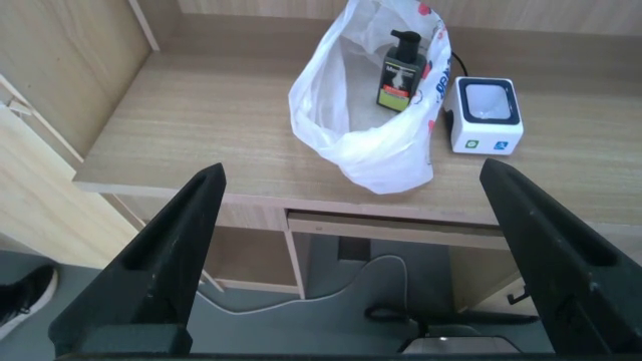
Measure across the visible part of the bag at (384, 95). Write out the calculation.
Physical span: about 22.0 cm
Edge pixels: (296, 81), (440, 104)
Span in the image = sqrt((440 - 296)^2 + (104 - 81)^2) = 146 px
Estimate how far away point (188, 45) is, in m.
0.69
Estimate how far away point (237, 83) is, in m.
0.62
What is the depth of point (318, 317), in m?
1.06
